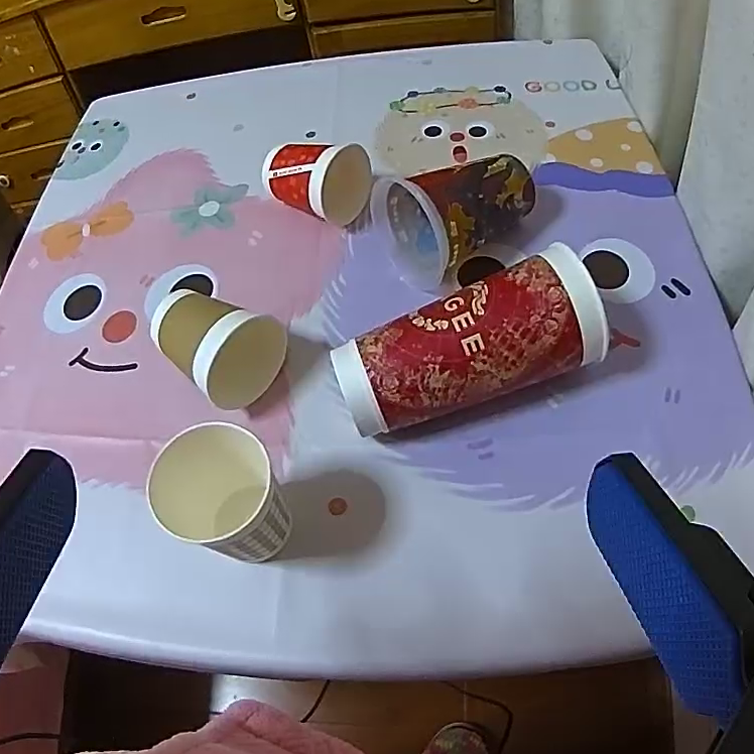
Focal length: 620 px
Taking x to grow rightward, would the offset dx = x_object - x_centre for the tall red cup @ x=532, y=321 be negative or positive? positive
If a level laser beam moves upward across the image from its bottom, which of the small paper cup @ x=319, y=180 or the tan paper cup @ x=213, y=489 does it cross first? the tan paper cup
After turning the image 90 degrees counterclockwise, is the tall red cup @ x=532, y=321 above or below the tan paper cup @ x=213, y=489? above
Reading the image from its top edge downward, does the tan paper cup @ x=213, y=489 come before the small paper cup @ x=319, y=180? no
